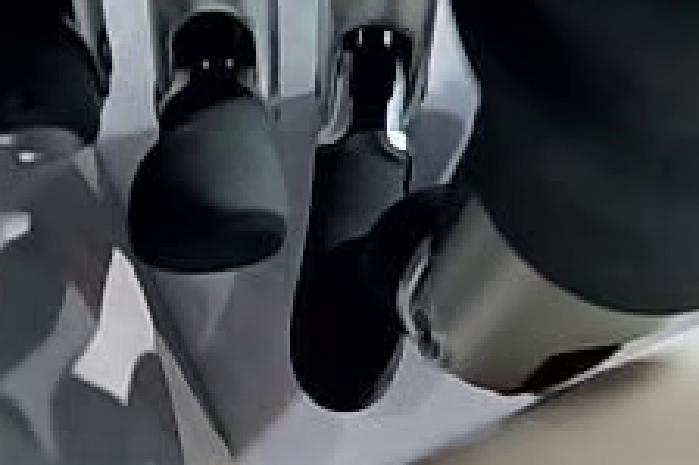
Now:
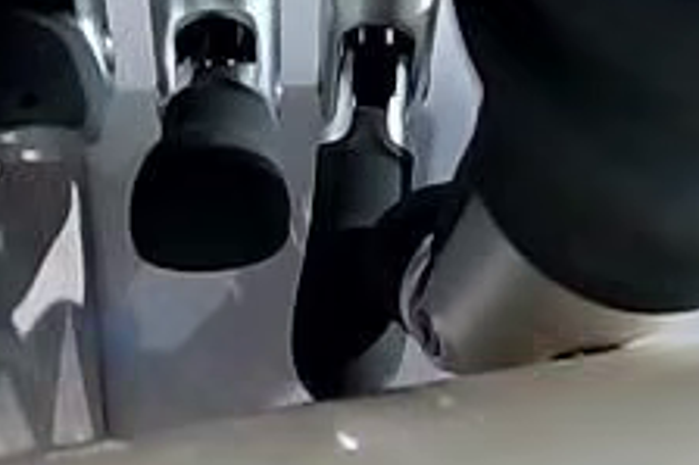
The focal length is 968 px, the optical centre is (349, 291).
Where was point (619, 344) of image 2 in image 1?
on the gripper
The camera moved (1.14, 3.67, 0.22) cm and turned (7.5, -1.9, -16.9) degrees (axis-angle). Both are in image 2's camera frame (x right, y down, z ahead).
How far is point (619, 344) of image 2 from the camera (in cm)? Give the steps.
Same point in image 1: it moves with the camera, so can't triangulate
Depth ≈ 9.1 cm
